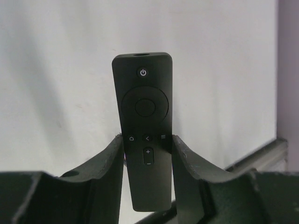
> To pick up the remote near column 144, row 102, how wide is it across? Report lengths in cm.
3.7
> Tell me the distance from the camera to the remote near column 144, row 102. Report lengths in cm.
12.5
